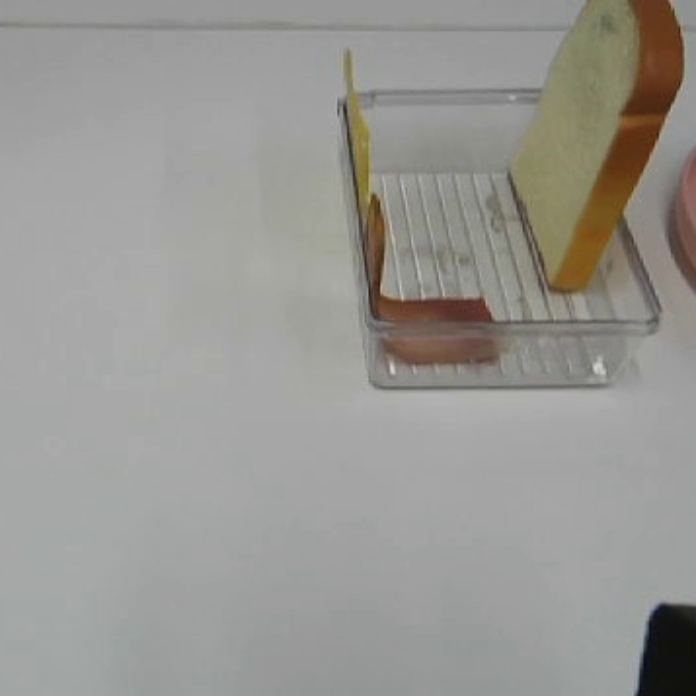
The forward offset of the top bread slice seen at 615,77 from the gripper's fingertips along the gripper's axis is 37.0 cm.
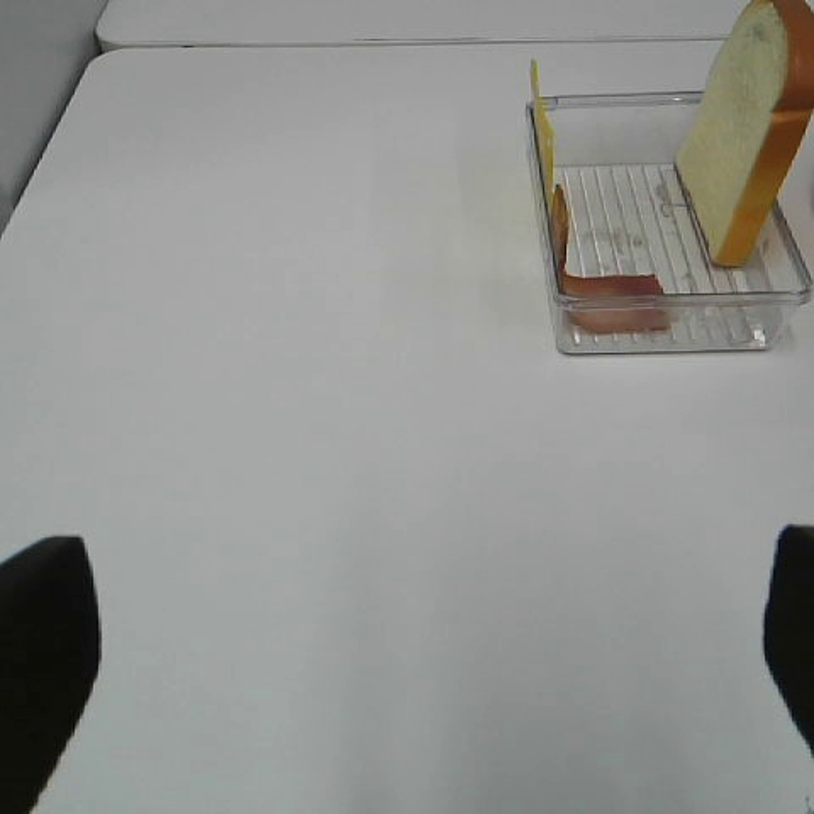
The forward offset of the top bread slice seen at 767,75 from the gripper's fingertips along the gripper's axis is 37.1 cm.
